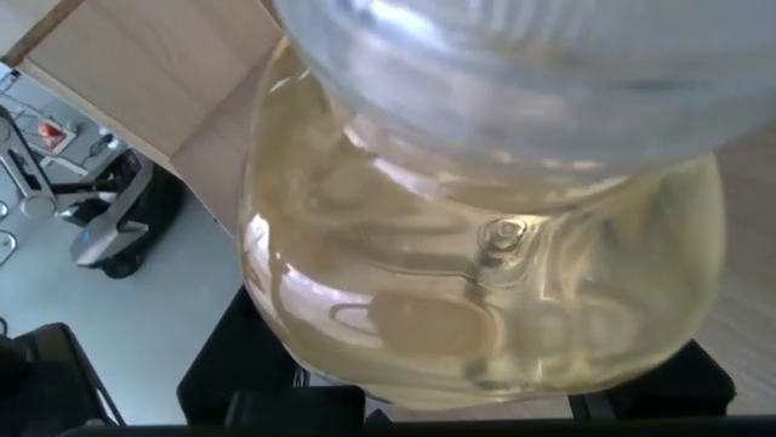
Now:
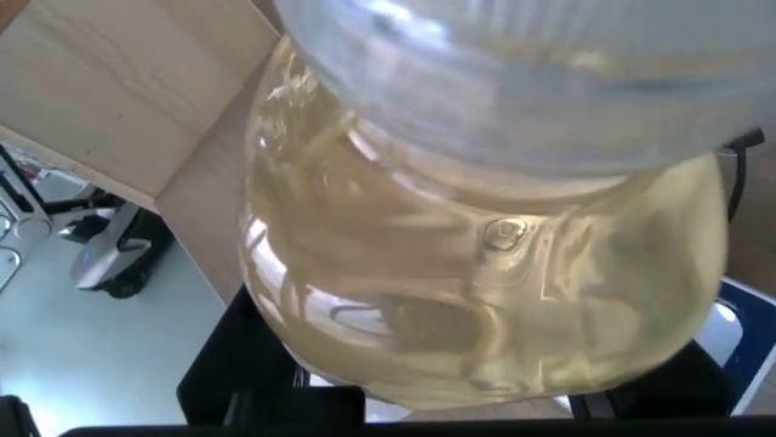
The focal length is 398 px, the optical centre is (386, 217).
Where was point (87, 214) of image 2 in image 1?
[90, 196]
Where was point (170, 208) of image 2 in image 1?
[185, 167]
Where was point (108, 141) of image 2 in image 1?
[138, 106]
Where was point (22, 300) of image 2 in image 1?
[16, 281]
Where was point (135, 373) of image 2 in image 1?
[126, 346]
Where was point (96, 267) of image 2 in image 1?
[95, 245]
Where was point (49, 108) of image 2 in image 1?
[96, 75]
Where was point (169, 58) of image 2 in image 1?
[192, 43]
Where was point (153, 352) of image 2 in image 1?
[145, 327]
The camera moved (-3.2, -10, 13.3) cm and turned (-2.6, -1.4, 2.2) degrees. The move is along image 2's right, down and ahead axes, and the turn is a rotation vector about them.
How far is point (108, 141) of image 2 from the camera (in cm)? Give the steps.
In image 1: (138, 106)
Lens distortion: small
Without the rotation = (138, 106) rotated by (2.6, 1.4, -2.2) degrees = (144, 98)
Shift in y = 98 − 141 = -43 px
Pixels from centre = 98 − 217 = -119 px
Depth = (focal length × move down − pixels from centre × move ahead) / shift = (398 × (-10) − (-119) × 13.3) / (-43) = (-3980 − (-1582.7)) / (-43) = -2397.3 / (-43) = 55.8 cm
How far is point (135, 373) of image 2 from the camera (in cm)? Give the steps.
In image 1: (126, 346)
Lens distortion: small
Without the rotation = (126, 346) rotated by (2.6, 1.4, -2.2) degrees = (148, 334)
Shift in y = 334 − 373 = -39 px
Pixels from centre = 334 − 217 = 117 px
Depth = (focal length × move down − pixels from centre × move ahead) / shift = (398 × (-10) − 117 × 13.3) / (-39) = (-3980 − 1556.1) / (-39) = -5536.1 / (-39) = 142.0 cm
